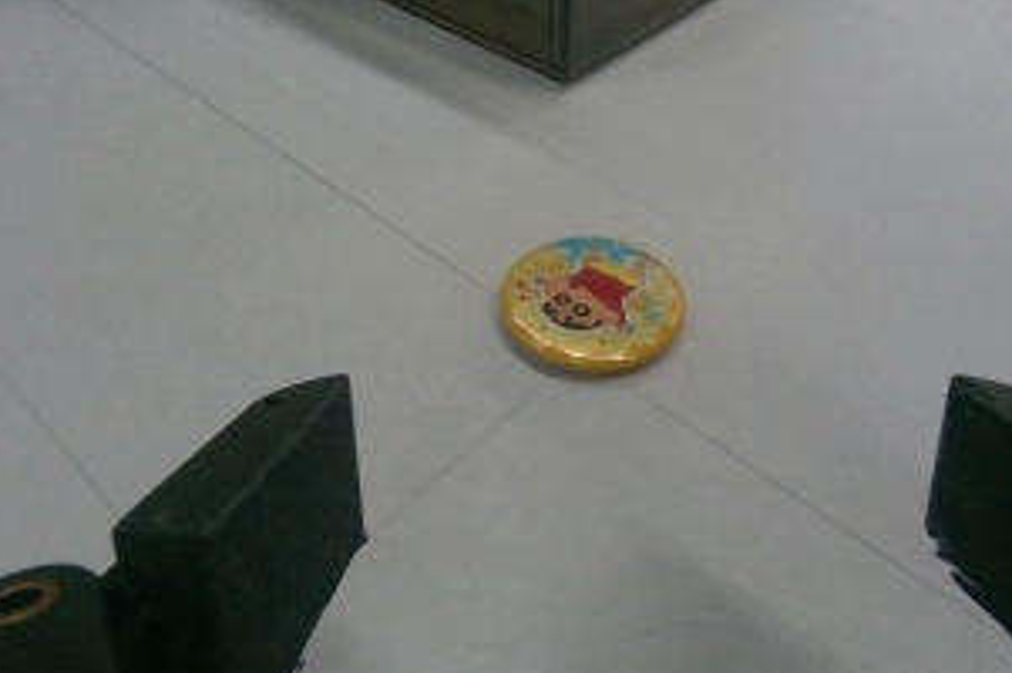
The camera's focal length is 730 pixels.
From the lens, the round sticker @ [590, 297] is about 0.171 meters away.
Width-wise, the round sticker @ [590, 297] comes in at 0.043 meters.
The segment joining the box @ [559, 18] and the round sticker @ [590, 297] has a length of 0.104 meters.
